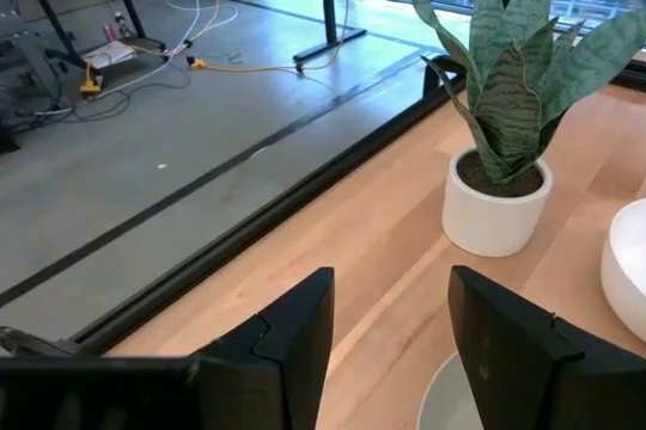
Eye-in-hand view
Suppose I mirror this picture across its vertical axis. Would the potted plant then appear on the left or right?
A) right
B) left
B) left
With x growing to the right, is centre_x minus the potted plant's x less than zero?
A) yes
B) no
A) yes
